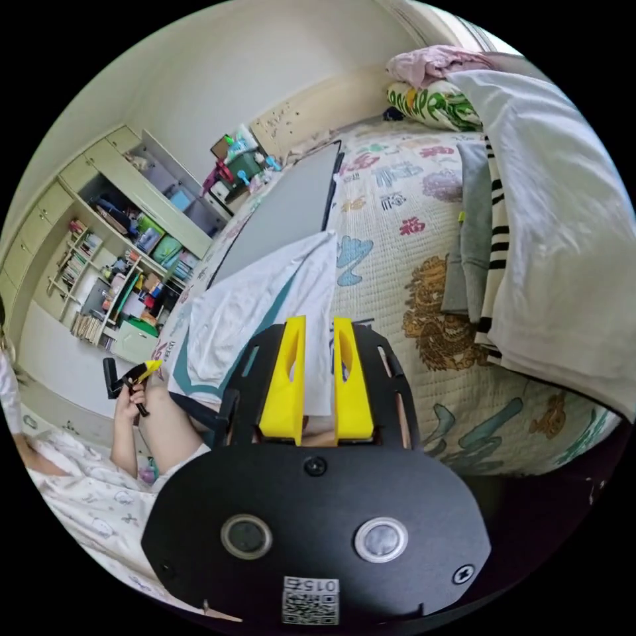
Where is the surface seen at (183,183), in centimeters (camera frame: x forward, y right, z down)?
(204.2, -220.9, -234.2)

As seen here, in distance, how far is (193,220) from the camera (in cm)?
260.3

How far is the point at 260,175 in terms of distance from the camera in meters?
1.63

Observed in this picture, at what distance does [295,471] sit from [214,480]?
0.079ft

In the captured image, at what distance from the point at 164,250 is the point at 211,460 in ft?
11.49

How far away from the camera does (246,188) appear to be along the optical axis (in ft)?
6.07

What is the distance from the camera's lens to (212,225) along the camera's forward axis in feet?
9.30

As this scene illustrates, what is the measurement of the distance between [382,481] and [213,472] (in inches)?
1.92

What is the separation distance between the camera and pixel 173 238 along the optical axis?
7.500ft

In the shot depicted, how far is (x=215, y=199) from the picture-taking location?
2.08m

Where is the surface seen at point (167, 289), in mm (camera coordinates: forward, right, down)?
(2401, -2415, -595)

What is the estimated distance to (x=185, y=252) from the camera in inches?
99.45

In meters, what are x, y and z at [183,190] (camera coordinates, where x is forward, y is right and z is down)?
(2.155, -2.265, -2.279)

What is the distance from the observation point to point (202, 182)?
203.2 cm

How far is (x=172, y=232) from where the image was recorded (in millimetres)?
2214
